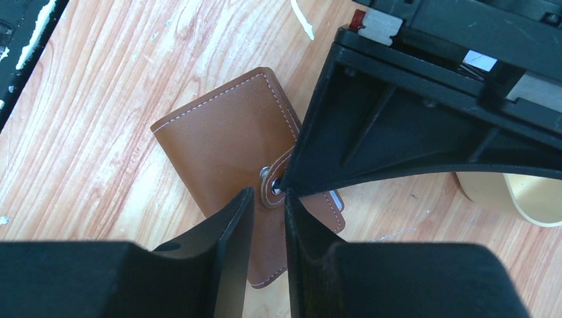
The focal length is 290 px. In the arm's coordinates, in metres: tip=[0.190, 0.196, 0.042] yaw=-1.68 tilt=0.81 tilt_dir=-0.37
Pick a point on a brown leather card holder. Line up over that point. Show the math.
Brown leather card holder: at (227, 137)
Spot straight below the gripper: (256, 184)
Offset right in the picture ≈ -0.019 m
Offset up in the picture ≈ 0.030 m
Picture right, in the arm's axes = (cos(yaw), sin(yaw)) = (cos(-1.68), sin(-1.68)) = (-0.109, -0.994)
Picture up, in the arm's axes = (-sin(yaw), cos(yaw)) = (0.994, -0.109)
Move = offset right × picture right + offset up × picture up = -0.019 × (-0.109, -0.994) + 0.030 × (0.994, -0.109) = (0.032, 0.016) m
Target = tip + move = (0.190, 0.196) + (0.032, 0.016) = (0.222, 0.212) m
Distance to move = √(0.032² + 0.016²) = 0.036 m
Lined up before moving (within 0.02 m)? 0.036 ≥ 0.02, so no
